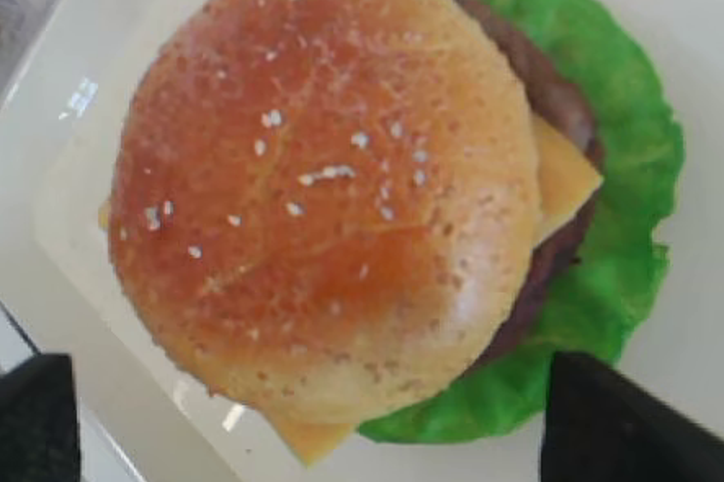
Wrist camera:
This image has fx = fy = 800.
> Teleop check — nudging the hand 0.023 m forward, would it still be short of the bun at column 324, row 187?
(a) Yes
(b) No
b
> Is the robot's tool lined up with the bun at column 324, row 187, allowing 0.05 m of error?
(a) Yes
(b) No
a
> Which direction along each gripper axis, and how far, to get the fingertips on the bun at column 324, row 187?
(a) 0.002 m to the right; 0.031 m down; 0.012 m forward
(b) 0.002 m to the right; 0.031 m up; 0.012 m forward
b
